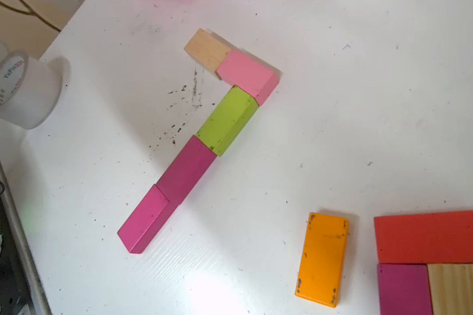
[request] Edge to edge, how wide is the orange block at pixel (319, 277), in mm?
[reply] Roughly 28 mm.
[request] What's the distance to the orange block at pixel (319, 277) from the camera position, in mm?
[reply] I'd estimate 186 mm.
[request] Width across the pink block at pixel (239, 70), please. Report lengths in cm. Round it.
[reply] Around 3 cm, I'd say.
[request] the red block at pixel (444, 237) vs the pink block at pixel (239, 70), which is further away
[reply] The pink block is more distant.
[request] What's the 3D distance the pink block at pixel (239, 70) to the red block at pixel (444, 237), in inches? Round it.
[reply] Somewhere around 8 in.
